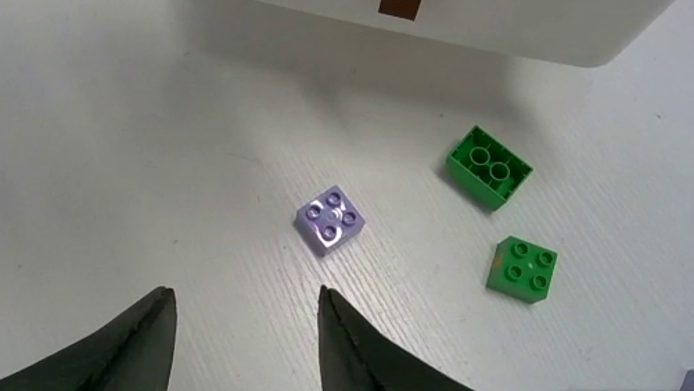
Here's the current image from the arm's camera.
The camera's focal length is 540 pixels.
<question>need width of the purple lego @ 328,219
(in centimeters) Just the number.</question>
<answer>3.9</answer>
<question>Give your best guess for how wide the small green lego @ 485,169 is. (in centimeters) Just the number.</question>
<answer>4.7</answer>
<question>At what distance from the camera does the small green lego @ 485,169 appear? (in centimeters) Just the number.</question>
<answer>35.6</answer>
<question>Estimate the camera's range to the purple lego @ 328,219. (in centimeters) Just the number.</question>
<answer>34.4</answer>
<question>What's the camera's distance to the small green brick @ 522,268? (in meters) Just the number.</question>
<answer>0.336</answer>
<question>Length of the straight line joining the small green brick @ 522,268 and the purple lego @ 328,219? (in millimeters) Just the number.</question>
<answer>124</answer>
